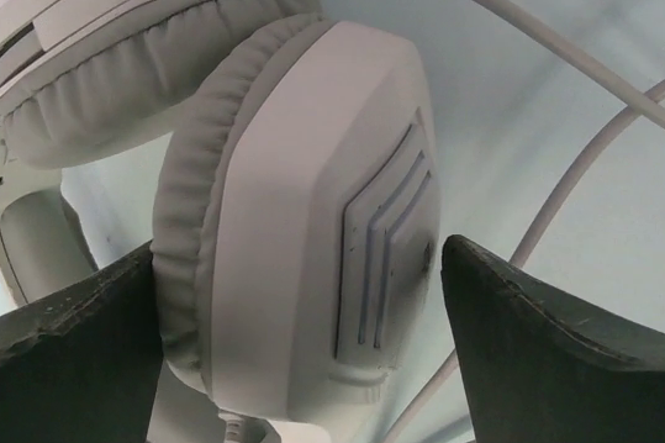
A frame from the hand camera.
the white headset @ column 156, row 40 left or right of hand ... Left
forward fingertip travel left to the white headset @ column 156, row 40 ... 2 centimeters
